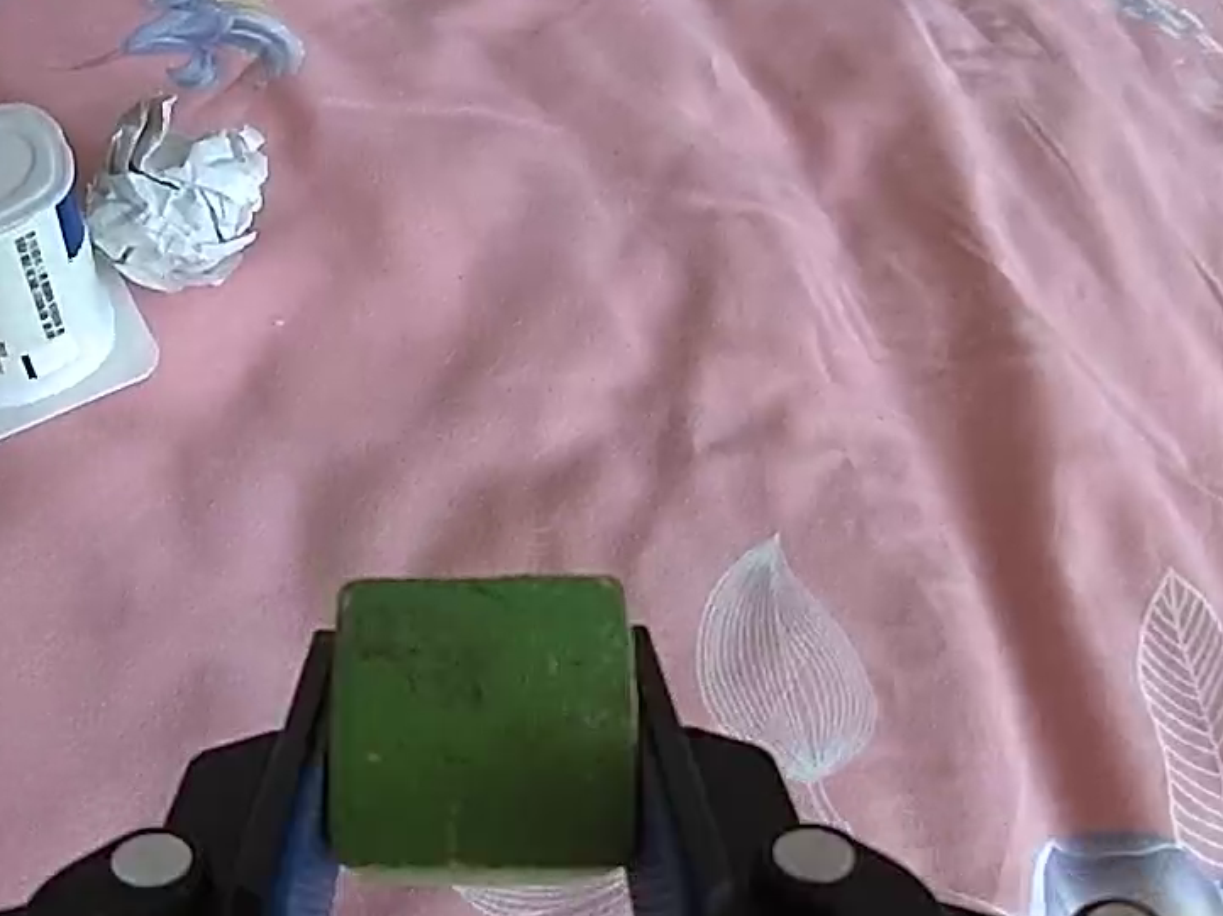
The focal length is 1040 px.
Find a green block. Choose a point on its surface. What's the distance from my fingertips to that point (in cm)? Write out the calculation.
Where the fingertips would meet: at (486, 700), depth ≈ 12.9 cm
Green block: at (483, 706), depth ≈ 9.6 cm
Ahead = object depth − fingertip depth = 9.6 − 12.9 = -3.3 cm
Right of the fingertips ≈ -0.1 cm
Down from the fingertips ≈ -0.9 cm
Distance = √(ahead² + right² + down²) = √((-3.3)² + (-0.1)² + (-0.9)²) = 3.4 cm
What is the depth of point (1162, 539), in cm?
27.8
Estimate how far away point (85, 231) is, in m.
0.240
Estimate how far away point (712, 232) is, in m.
0.321
